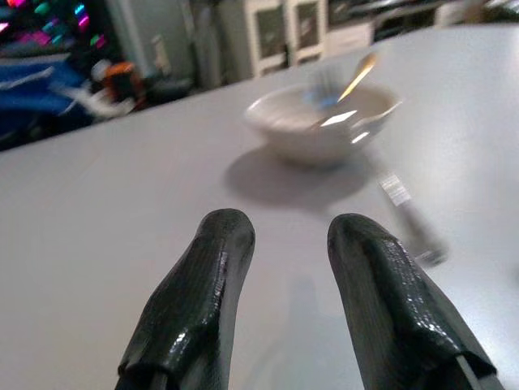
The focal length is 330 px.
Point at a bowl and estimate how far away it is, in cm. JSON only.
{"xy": [285, 115], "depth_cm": 40.5}
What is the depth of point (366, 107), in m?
0.367
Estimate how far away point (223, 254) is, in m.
0.073
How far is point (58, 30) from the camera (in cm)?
98.9
